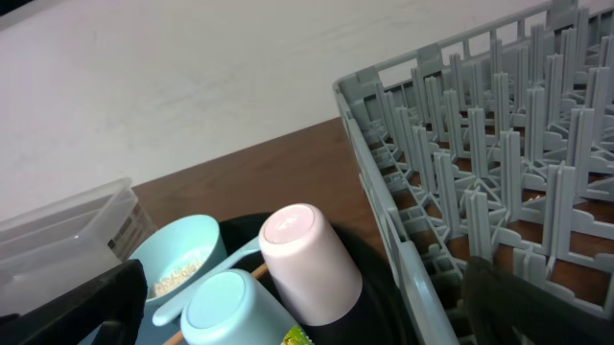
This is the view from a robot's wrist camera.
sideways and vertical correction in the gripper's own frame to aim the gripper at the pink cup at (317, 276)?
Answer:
Move the gripper 0.9 centimetres to the right and 10.4 centimetres down.
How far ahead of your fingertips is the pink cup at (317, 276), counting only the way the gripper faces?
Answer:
11.5 centimetres in the pointing direction.
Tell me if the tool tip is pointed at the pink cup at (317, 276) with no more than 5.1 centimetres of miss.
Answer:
No
